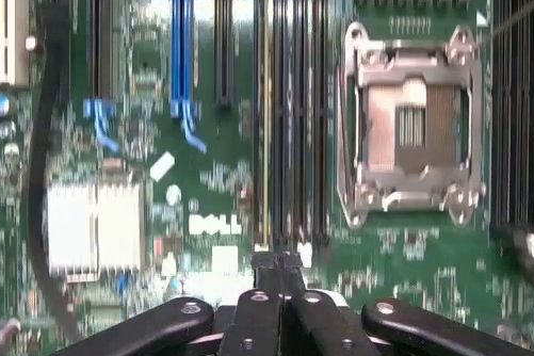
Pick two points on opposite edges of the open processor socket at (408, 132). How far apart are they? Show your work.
True size ≈ 8.6 cm
Opposite edges: (407, 39), (410, 209)
Apparent size = sqrt((410 - 407)^2 + (209 - 39)^2) = 170 px
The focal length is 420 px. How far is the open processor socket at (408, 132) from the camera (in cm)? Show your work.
Depth = focal length * true size / apparent size = 420 * 8.6 / 170 = 21.2 cm
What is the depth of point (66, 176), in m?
0.21
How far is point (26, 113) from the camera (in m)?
0.21
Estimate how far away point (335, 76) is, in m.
0.21
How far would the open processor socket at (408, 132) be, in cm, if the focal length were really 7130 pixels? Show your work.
Depth = focal length * true size / apparent size = 7130 * 8.6 / 170 = 360.7 cm
